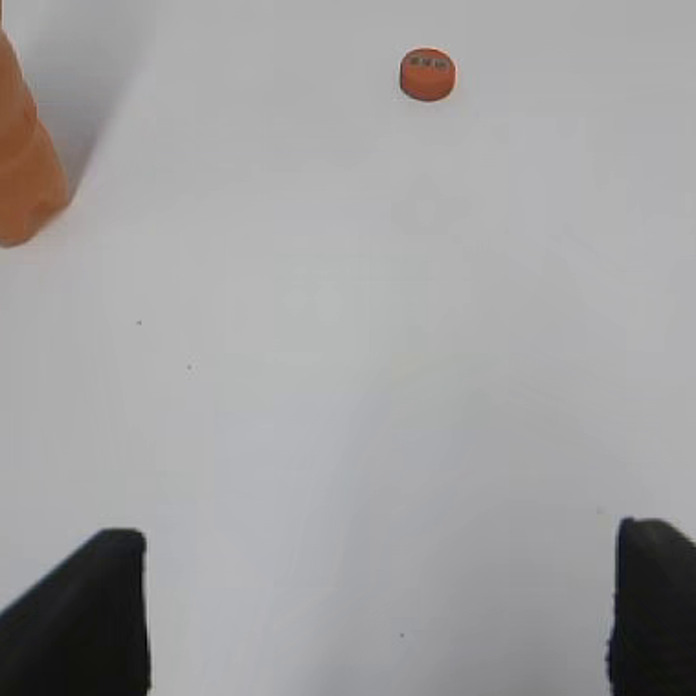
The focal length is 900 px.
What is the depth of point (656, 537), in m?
0.11
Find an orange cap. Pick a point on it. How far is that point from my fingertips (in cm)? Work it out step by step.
Where the fingertips would meet: pixel (386, 596), depth ≈ 12.1 cm
Orange cap: pixel (425, 72), depth ≈ 47.7 cm
Forward = object depth - fingertip depth = 47.7 - 12.1 = 35.6 cm
Right of the fingertips ≈ 1.7 cm
Down from the fingertips ≈ -20.2 cm
Distance = √(forward² + right² + down²) = √(35.6² + 1.7² + (-20.2)²) = 41.0 cm
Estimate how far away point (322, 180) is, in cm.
44.9
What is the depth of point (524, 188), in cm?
45.4
